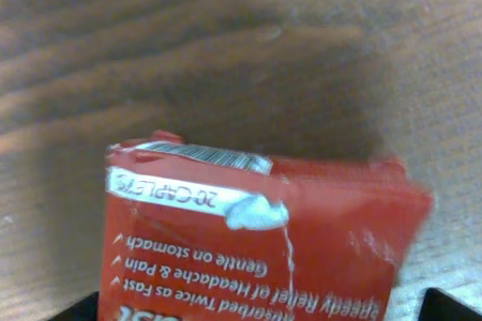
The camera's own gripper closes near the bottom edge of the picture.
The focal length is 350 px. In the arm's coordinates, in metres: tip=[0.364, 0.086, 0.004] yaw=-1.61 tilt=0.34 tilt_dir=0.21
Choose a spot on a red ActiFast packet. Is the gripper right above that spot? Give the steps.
Red ActiFast packet: pixel (256, 259)
Where the gripper would land: (255, 307)
Gap right in the picture: about 0.003 m
Gap up in the picture: about 0.022 m
Picture right, in the arm's axes = (cos(yaw), sin(yaw)) = (cos(-1.61), sin(-1.61)) = (-0.039, -0.999)
Picture up, in the arm's axes = (-sin(yaw), cos(yaw)) = (0.999, -0.039)
Move = gap right * picture right + gap up * picture up = 0.003 * (-0.039, -0.999) + 0.022 * (0.999, -0.039) = (0.022, -0.004) m
New position = tip + move = (0.364, 0.086) + (0.022, -0.004) = (0.386, 0.082) m
Length of the move = sqrt(0.022^2 + (-0.004)^2) = 0.022 m
Lined up (within 0.02 m)? 0.022 >= 0.02, so no
